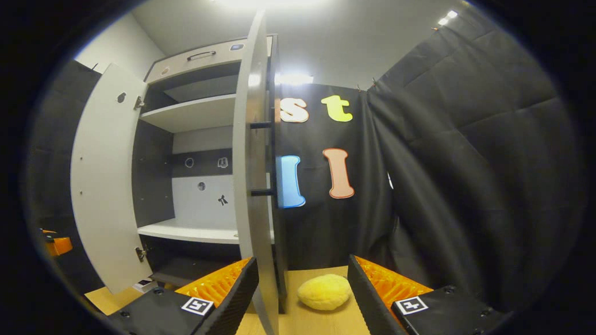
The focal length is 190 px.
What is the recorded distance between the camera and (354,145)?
1072mm

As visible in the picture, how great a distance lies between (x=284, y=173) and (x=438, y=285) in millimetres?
1024

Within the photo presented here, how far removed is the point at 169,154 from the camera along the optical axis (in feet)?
2.397

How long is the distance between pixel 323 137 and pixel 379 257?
2.903 ft

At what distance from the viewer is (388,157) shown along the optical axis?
101.0 centimetres

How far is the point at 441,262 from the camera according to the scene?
1.779ft

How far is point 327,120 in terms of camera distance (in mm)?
1104

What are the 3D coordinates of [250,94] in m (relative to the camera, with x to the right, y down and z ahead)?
(-0.065, -0.115, 0.231)

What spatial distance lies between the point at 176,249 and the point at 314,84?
1435 millimetres

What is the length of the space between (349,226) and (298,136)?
638 millimetres

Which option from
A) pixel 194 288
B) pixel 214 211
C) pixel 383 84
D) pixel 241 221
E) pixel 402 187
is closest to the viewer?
pixel 194 288

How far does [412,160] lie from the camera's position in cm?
84.9

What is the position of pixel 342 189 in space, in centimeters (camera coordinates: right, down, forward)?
(23.8, 13.0, 94.9)

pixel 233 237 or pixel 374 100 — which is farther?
pixel 374 100

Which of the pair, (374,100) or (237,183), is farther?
(374,100)

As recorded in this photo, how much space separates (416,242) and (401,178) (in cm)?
40.6

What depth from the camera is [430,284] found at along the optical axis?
553mm

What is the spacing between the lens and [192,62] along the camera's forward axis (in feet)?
1.748

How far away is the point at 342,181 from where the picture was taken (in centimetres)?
96.1

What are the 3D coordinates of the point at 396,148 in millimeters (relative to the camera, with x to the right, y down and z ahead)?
(569, -136, 960)

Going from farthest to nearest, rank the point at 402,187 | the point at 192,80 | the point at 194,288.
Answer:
the point at 402,187
the point at 192,80
the point at 194,288

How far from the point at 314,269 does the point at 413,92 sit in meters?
1.248

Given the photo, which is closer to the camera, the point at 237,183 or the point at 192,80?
the point at 237,183
